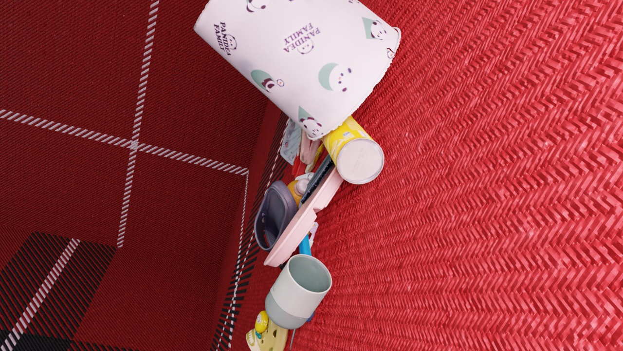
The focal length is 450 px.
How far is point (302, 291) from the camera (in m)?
0.722
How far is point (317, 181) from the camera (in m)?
0.803
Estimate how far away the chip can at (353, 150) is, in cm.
72.4
